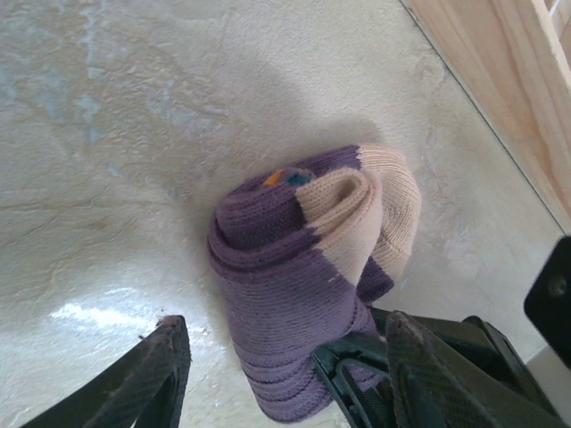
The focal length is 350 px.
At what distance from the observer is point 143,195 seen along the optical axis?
0.12 metres

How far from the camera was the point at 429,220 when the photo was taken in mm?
212

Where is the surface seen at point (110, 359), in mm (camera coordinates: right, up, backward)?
(-62, -53, -124)

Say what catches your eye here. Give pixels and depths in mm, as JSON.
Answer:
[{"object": "rolled socks", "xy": [294, 268], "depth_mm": 105}]

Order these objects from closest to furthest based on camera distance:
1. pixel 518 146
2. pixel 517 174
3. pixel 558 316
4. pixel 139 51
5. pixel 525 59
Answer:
pixel 139 51, pixel 558 316, pixel 525 59, pixel 518 146, pixel 517 174

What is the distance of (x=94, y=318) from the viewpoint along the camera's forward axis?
11.8 cm

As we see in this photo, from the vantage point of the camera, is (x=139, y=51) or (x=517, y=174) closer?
(x=139, y=51)

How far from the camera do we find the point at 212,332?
0.476 feet

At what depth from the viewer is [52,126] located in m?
0.10

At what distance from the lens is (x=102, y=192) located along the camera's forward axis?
11.1 cm

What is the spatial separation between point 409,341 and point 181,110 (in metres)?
0.10

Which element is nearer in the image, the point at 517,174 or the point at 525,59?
the point at 525,59

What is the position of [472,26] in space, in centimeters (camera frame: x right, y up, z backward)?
(8.5, 8.3, -15.4)

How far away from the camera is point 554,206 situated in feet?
0.95

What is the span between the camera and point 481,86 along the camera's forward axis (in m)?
0.19

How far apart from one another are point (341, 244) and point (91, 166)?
82 millimetres

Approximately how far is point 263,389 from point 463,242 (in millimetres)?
176

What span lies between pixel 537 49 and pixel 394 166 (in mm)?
80
